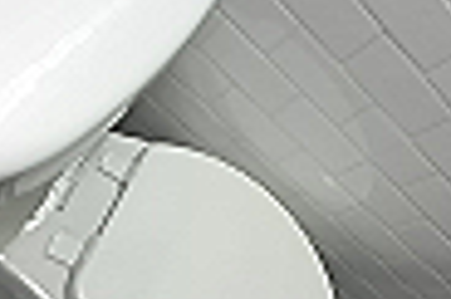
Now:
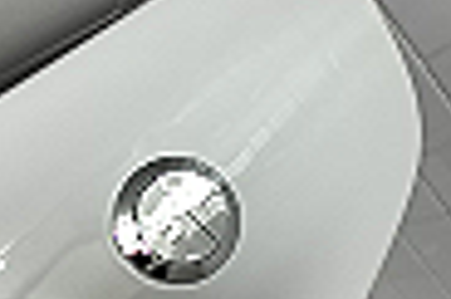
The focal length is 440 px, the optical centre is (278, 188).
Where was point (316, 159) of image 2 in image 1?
out of view
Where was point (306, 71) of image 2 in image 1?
out of view
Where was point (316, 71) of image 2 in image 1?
out of view
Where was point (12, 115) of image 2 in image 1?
out of view
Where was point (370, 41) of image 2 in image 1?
out of view
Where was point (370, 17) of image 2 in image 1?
out of view
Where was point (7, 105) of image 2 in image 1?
out of view
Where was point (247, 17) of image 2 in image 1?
out of view
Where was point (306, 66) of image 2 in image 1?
out of view
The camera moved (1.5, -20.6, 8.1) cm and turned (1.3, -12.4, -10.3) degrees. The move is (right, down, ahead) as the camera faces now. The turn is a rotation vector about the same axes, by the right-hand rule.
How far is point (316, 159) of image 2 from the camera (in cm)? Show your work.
In image 1: out of view, so can't triangulate
Estimated depth ~ 26.0 cm
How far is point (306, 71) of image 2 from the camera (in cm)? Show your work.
In image 1: out of view, so can't triangulate
Estimated depth ~ 27.1 cm
